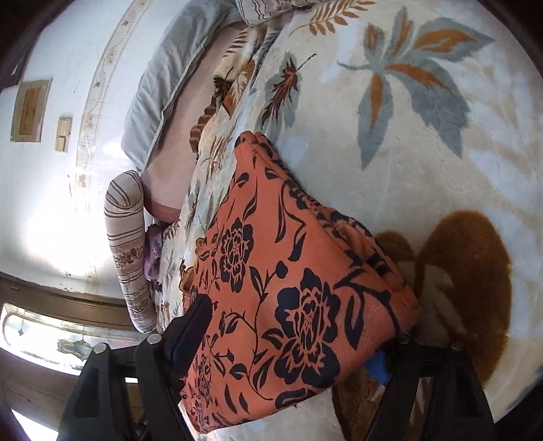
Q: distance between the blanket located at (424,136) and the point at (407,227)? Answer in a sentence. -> The direct distance between the blanket located at (424,136) and the point at (407,227) works out to 5.3 cm.
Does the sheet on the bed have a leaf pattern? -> Yes, it does.
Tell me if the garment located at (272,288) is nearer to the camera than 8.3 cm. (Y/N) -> N
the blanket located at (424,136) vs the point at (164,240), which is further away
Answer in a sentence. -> For the blanket located at (424,136) versus the point at (164,240), the deeper object is the point at (164,240).
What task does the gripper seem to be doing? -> Handling or folding a cloth on a bed
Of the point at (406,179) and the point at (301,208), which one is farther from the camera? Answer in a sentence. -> Comparing the point at (301,208) with the point at (406,179), the object at greater depth is the point at (301,208).
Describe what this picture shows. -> A dark gripper is at an orange cloth with a black floral pattern, lying on a bed covered by a pale sheet with leaf and flower prints.
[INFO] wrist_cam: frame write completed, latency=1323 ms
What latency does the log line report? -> The log line reports a latency of 1323 ms.
